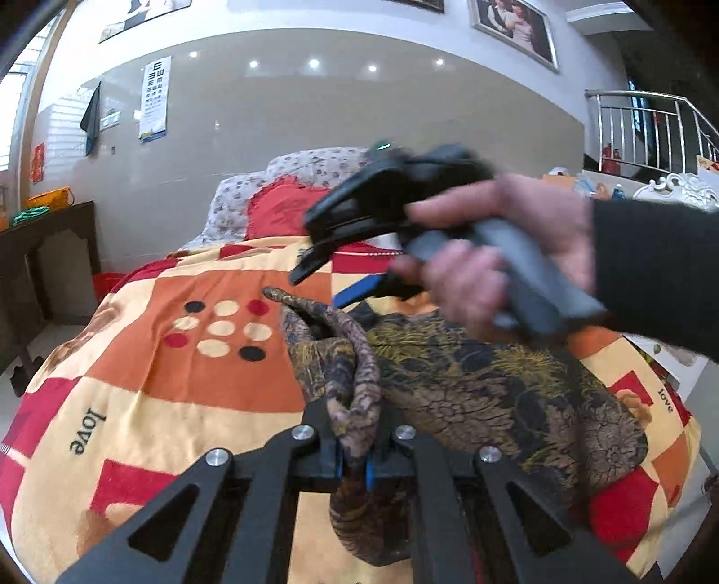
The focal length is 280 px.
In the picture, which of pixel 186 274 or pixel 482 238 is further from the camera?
pixel 186 274

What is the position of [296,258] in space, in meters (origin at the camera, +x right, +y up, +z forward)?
(-0.092, 0.087, 0.484)

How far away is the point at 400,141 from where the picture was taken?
1.19m

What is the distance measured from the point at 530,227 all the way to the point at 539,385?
9.11 inches

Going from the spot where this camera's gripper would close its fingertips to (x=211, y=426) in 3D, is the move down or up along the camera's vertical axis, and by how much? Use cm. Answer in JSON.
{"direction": "down", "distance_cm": 7.1}

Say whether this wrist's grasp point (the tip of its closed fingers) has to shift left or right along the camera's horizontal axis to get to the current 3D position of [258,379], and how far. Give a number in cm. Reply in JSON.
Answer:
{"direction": "left", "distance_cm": 9.4}

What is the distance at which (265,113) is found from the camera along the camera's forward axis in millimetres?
1045

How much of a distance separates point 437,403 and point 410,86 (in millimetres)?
1477

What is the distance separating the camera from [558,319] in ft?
0.31

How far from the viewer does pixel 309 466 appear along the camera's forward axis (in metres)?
0.07

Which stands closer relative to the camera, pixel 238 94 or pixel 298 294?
pixel 298 294

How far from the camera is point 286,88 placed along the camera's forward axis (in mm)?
997

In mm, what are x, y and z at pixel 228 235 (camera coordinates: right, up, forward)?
(-457, 270, 957)

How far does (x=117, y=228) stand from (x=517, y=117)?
98.57 inches

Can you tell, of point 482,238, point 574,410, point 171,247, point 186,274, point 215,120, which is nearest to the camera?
point 482,238

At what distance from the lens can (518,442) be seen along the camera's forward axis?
190 millimetres

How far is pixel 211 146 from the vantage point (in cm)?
107.7

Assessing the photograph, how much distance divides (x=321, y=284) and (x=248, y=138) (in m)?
1.12

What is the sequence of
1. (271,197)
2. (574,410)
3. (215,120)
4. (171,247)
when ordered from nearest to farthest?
(574,410)
(271,197)
(215,120)
(171,247)

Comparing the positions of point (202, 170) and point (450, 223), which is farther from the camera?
point (202, 170)

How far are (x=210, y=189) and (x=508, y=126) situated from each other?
1.75 metres

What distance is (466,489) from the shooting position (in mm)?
62

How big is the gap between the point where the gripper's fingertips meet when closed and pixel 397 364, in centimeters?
17.5

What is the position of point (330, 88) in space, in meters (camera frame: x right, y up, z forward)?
(-0.087, 1.051, 1.022)

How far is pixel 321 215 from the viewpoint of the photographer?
182 millimetres

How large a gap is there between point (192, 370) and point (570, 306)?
318mm

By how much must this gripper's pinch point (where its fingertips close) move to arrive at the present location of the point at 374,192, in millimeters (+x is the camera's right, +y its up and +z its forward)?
(17, 107, 33)
